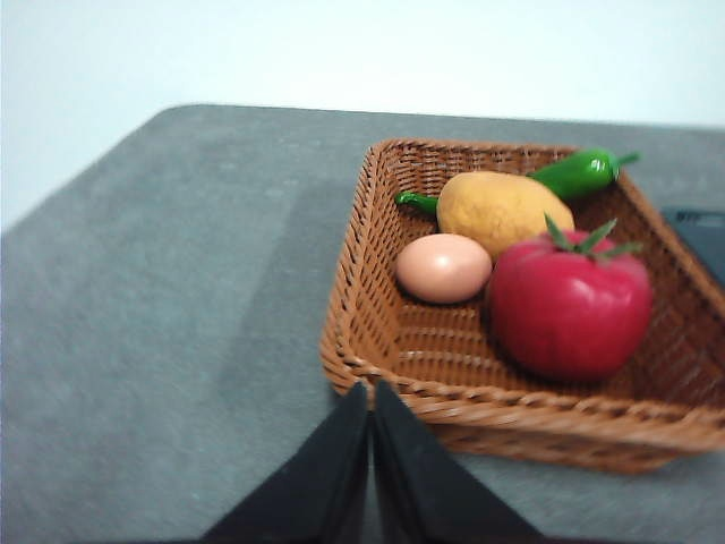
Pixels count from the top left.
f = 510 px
Prompt: If an outpainting tool extended the scene outward past the egg at (444,268), away from the green pepper at (579,173), which border would grow, left or right? Format: JSON
Response: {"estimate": "left"}

Prompt: If the image were rotated by four quarter turns, would the tomato at (569,306) sit on the left or right? Format: JSON
Response: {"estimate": "right"}

Prompt: To shift the view from the egg at (444,268) toward the tomato at (569,306), should the camera pan left or right? Format: JSON
Response: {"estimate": "right"}

